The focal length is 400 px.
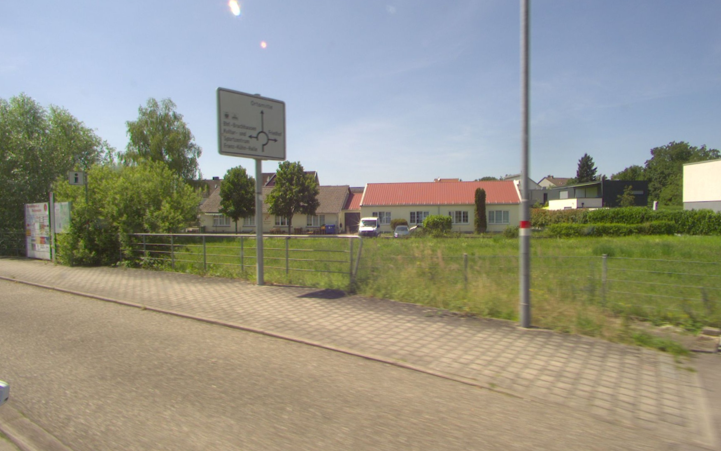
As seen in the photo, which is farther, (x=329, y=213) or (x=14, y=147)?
(x=329, y=213)

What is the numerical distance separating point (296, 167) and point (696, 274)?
37.1m

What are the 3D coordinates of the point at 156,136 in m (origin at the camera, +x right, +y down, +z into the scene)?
(-19.57, -8.17, 39.11)

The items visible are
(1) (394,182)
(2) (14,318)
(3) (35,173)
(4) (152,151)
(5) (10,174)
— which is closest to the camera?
(2) (14,318)

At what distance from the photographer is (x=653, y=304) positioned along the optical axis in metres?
8.61

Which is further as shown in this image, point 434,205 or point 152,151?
point 434,205

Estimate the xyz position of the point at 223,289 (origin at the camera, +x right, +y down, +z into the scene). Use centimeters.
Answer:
(-272, 123, 806)

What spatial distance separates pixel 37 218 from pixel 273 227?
134 ft

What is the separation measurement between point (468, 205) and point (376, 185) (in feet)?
44.7

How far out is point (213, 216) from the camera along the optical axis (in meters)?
58.2

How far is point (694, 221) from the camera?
35.7m

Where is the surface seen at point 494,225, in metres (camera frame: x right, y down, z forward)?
(17.10, -0.03, 51.14)

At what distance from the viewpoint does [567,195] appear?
68.1m

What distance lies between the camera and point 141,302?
285 inches

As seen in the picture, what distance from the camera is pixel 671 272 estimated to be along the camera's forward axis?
14.2m

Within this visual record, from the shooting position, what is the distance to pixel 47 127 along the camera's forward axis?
19.5 metres

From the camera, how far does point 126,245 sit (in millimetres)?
12691

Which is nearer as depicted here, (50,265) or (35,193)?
(50,265)

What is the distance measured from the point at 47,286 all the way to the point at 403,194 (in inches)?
1893

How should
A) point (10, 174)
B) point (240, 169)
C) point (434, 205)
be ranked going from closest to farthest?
point (10, 174) < point (240, 169) < point (434, 205)

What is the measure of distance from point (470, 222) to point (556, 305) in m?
46.6

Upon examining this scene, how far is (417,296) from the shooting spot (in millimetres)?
6977

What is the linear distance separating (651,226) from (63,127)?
1732 inches
